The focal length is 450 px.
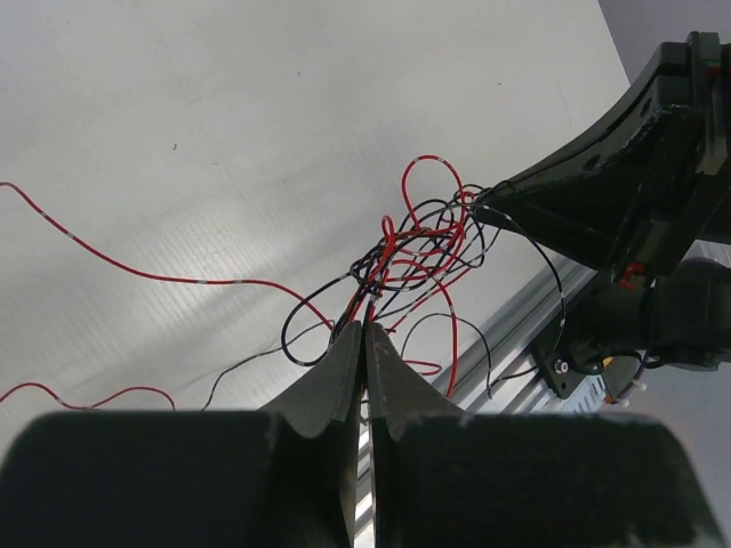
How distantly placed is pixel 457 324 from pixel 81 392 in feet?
0.935

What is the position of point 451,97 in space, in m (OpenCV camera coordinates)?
(0.090, -0.175, 0.403)

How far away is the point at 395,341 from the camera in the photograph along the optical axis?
362 mm

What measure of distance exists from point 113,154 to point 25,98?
0.052 m

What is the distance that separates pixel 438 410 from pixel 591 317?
17.23 inches

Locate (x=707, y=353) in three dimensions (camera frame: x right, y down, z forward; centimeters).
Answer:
(28.6, 5.3, 34.6)

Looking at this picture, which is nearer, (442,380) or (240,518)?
(240,518)

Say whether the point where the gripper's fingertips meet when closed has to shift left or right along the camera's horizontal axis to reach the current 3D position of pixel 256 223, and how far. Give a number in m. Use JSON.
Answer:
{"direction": "left", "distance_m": 0.068}

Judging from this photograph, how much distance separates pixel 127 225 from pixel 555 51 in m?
0.472

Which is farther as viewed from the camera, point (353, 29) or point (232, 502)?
point (353, 29)

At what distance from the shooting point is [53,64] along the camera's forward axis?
26.5 centimetres

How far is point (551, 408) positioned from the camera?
1.422ft

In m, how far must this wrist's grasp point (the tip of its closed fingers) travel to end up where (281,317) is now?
0.178

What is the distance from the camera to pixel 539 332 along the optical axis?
43.6 cm

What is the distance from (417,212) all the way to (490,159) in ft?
0.352

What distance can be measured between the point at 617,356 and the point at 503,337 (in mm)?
171

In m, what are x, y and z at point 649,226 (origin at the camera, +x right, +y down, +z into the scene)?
(0.132, -0.027, 0.192)

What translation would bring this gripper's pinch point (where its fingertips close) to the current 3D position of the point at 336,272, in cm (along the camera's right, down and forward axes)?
(-1.3, -2.8, 19.1)

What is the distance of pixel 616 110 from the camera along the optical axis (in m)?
0.202

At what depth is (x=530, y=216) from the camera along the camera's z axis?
0.800 feet

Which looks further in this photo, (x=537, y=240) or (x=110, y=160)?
(x=110, y=160)

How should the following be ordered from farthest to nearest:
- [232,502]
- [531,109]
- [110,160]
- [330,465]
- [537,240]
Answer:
[531,109] > [110,160] > [537,240] > [330,465] > [232,502]

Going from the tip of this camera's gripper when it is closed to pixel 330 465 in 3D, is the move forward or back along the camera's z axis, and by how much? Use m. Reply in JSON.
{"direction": "back", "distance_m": 0.094}

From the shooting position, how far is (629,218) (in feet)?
0.653

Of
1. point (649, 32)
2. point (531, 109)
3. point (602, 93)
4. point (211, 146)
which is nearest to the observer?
point (211, 146)

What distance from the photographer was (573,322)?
0.448 meters

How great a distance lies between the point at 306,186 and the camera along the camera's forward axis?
0.333 metres
